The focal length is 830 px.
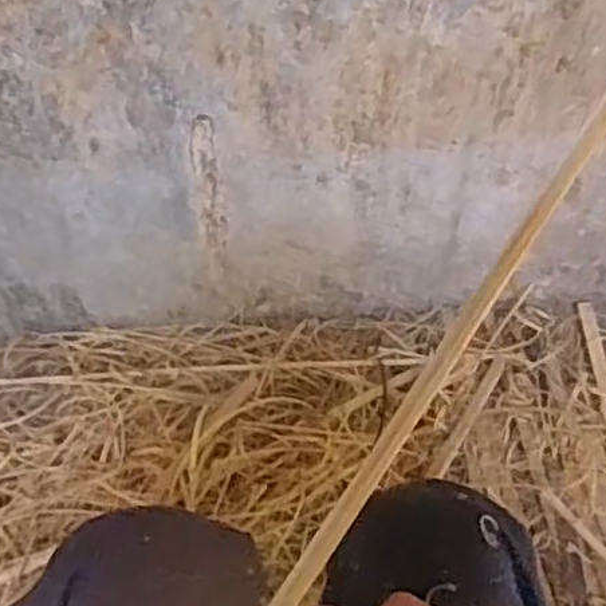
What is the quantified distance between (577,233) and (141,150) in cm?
53.9

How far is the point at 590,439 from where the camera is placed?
1.00 m

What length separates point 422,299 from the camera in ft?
3.64

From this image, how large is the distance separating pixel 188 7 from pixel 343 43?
14.6 cm

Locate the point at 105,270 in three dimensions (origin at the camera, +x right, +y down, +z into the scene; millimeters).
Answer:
(-236, -42, 1009)

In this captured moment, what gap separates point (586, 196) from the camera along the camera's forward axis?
3.122 ft

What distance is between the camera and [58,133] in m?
0.83

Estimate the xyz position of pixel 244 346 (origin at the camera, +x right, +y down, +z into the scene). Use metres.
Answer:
(-0.073, 0.054, 1.077)

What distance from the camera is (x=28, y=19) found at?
719 millimetres

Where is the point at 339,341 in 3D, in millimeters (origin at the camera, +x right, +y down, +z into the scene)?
(50, 47, 1076)

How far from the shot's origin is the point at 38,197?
0.90 metres

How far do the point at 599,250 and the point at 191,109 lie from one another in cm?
55.8

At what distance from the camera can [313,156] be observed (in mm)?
881

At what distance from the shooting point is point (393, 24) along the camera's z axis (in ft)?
2.44

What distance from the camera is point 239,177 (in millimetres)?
899
